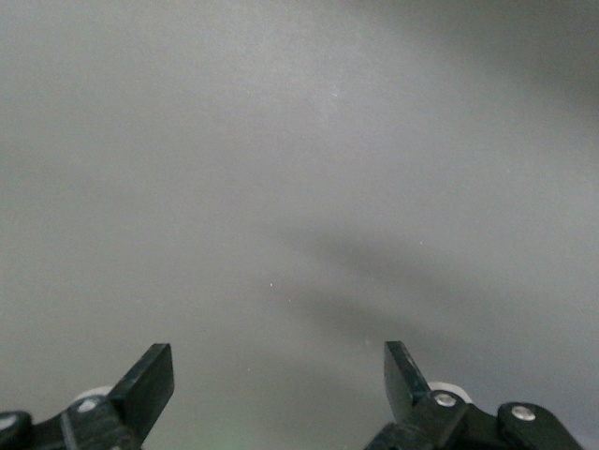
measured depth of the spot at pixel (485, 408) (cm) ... 51
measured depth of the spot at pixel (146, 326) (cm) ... 55
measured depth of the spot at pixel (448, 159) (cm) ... 45
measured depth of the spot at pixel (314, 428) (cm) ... 55
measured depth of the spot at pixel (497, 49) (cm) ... 41
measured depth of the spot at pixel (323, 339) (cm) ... 52
